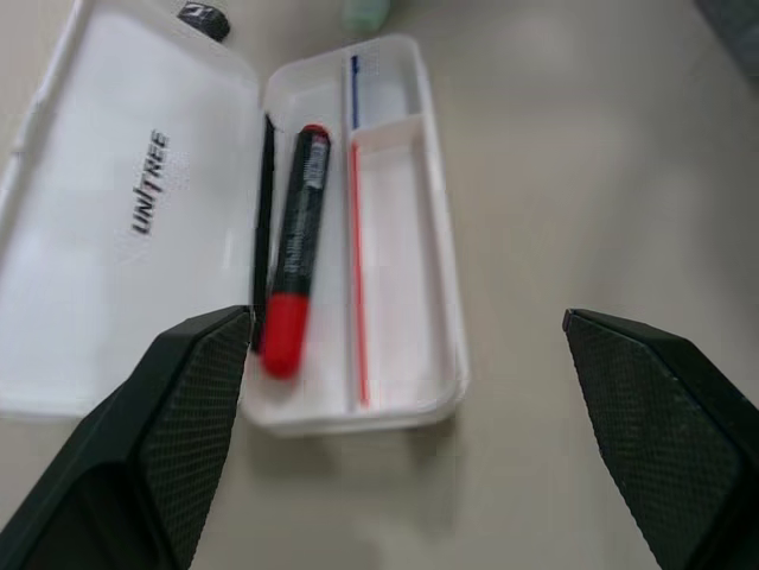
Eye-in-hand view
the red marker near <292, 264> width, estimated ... 1.4 cm
